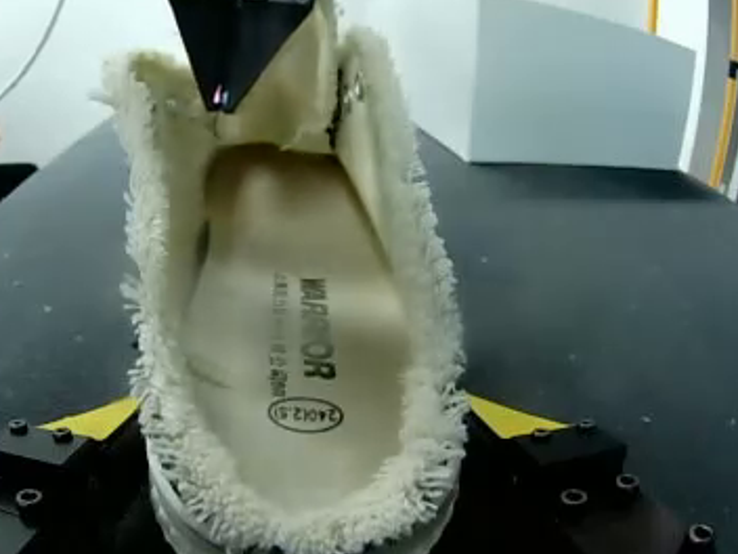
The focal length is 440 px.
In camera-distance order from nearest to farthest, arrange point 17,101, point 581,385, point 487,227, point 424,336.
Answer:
point 424,336 → point 581,385 → point 487,227 → point 17,101

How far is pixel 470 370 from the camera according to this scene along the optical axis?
0.497 feet

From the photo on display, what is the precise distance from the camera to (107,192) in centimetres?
27.3

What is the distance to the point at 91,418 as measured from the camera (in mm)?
82

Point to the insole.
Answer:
[279,307]

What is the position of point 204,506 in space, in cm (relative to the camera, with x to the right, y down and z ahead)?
(-2.7, 4.0, 6.5)

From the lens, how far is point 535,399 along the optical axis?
139mm

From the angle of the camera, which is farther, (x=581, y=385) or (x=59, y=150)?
(x=59, y=150)

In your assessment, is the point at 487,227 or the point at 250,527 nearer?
the point at 250,527

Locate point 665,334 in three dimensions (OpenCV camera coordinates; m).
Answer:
(0.137, 0.028, 0.169)

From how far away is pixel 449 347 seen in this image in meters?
0.090

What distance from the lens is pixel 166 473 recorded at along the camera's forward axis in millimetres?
68

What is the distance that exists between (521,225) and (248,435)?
0.701 ft

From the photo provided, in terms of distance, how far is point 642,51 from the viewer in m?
0.329

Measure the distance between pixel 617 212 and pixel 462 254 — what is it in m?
0.153

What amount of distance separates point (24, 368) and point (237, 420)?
0.103 meters

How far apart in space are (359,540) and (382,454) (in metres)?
0.027

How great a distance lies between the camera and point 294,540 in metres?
0.064
